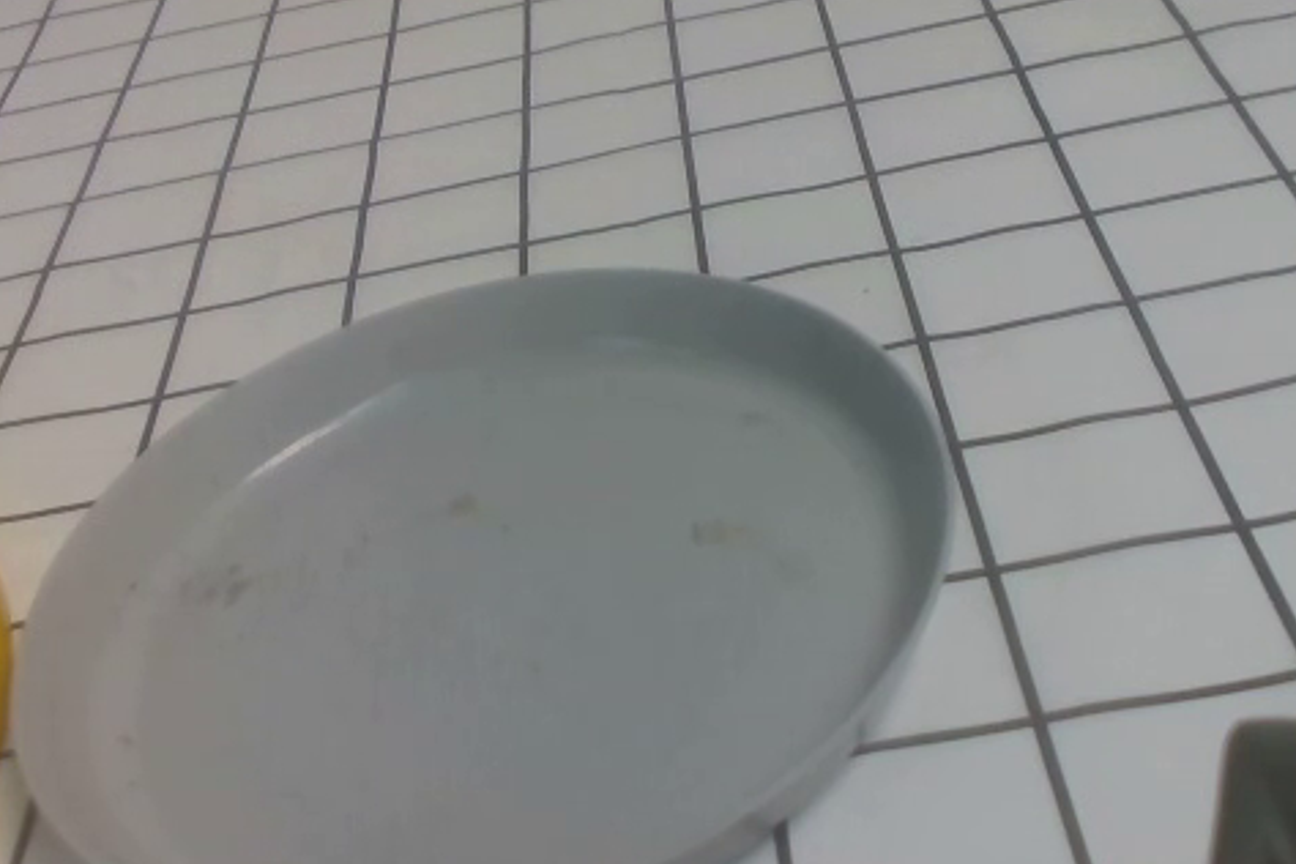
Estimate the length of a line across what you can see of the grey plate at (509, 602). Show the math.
Actual size ~ 18.5 cm
Edge pixels: (25, 773), (943, 467)
Size in the image = sqrt((943 - 25)**2 + (773 - 467)**2) = 968 px
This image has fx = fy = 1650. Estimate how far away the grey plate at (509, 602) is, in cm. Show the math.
Distance from the camera = focal length * actual size / size in the image = 1650 * 18.5 / 968 = 31.5 cm
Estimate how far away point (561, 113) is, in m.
0.516
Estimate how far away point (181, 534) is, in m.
0.374
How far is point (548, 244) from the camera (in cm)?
45.7
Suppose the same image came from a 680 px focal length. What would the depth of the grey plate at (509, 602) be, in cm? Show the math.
Distance from the camera = focal length * actual size / size in the image = 680 * 18.5 / 968 = 13.0 cm
